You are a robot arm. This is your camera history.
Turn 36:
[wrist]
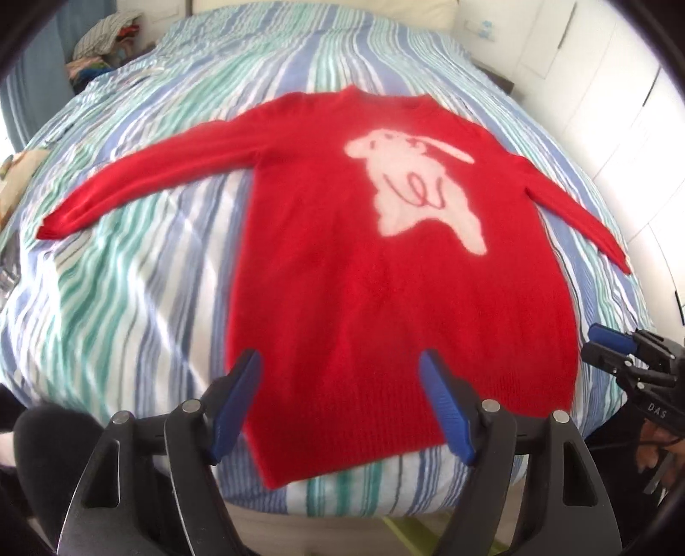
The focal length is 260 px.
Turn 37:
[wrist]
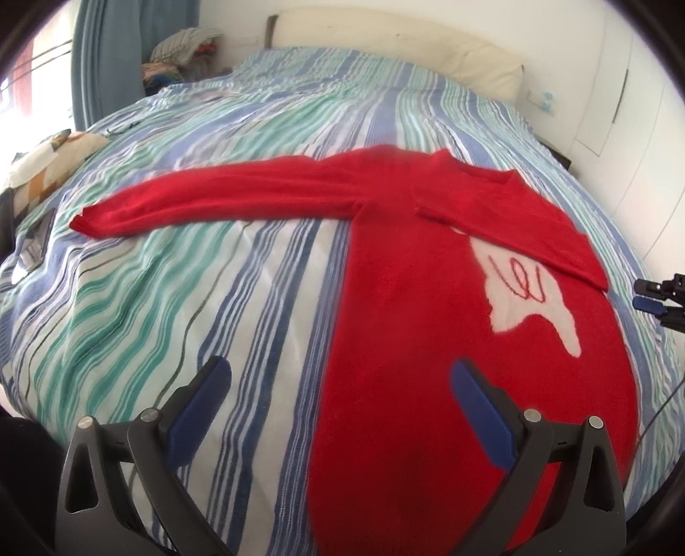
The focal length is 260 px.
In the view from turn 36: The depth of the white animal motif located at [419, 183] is 26 cm.
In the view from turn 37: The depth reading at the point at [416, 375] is 14 cm.
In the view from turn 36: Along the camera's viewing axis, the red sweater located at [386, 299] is 19 cm out.
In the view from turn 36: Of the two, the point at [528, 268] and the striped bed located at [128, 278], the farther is the point at [528, 268].
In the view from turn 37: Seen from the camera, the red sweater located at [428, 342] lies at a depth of 16 cm.
